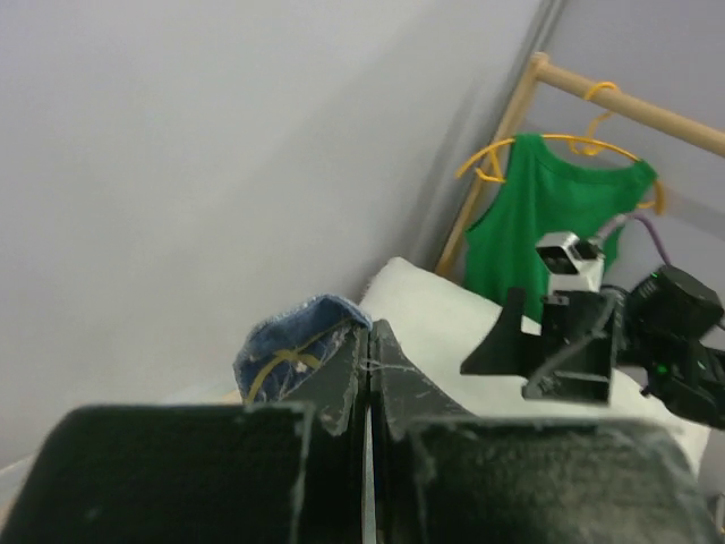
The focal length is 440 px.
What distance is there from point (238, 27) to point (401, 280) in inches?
19.32

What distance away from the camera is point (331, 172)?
674 millimetres

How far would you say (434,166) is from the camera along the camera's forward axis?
87.3cm

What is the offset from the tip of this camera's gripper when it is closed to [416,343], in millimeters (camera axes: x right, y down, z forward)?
(75, 94, 554)

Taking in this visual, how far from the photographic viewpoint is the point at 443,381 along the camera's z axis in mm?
670

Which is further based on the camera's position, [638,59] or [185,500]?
[638,59]

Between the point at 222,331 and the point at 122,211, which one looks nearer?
the point at 122,211

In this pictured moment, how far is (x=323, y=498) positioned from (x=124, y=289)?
0.553 m

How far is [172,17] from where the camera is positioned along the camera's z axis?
0.406 m

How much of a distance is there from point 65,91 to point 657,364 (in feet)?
2.019

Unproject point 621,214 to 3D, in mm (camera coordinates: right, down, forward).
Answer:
(445, -102, 771)

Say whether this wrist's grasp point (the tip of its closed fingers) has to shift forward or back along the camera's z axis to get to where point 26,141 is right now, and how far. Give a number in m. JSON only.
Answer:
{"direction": "forward", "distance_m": 0.228}

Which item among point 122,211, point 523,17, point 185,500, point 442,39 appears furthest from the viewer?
point 523,17

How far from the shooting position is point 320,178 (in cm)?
66.3

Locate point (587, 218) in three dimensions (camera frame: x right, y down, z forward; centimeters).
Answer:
(38.3, -9.5, 76.9)

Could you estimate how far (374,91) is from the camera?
0.646 m

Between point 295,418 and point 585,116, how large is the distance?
90.1 cm

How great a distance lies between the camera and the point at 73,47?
36.6cm

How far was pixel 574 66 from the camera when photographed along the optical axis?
32.97 inches

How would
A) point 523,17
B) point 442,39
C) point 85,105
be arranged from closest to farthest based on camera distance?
point 85,105
point 442,39
point 523,17

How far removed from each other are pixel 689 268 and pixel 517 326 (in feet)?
1.678

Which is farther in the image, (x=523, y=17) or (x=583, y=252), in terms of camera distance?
(x=523, y=17)

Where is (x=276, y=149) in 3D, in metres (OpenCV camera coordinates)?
(-0.119, -0.161, 0.575)

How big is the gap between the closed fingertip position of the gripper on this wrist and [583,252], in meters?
0.368

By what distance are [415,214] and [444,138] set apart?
16.4cm

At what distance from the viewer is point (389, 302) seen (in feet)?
2.540

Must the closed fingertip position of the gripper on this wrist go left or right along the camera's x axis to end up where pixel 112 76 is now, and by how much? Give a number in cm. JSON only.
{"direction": "left", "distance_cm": 23.3}
